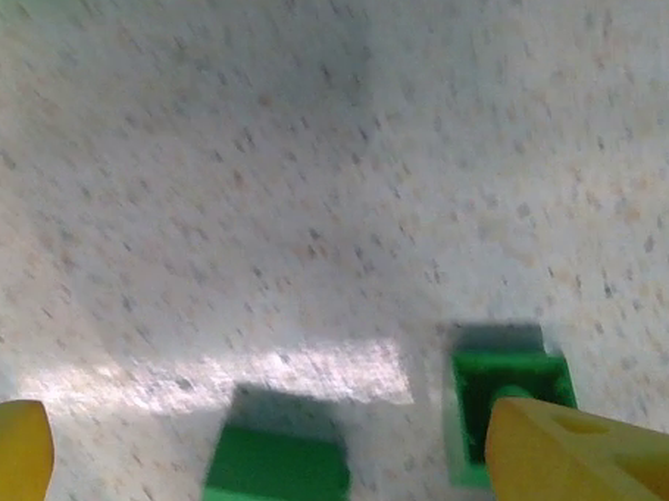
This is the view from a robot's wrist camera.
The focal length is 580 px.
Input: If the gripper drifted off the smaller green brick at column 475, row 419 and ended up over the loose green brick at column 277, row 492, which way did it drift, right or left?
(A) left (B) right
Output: A
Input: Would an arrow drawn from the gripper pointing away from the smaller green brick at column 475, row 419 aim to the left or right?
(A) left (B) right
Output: A
